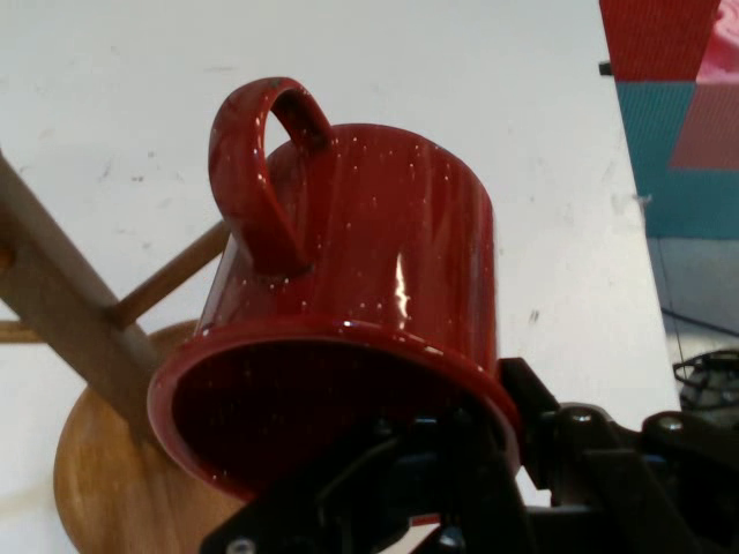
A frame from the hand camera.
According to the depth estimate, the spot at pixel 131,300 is 24.4 cm from the camera.
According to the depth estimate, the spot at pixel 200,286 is 43.8 cm from the camera.
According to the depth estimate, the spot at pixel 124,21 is 59.5 cm from the camera.
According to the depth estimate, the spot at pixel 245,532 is 10.8 cm from the camera.
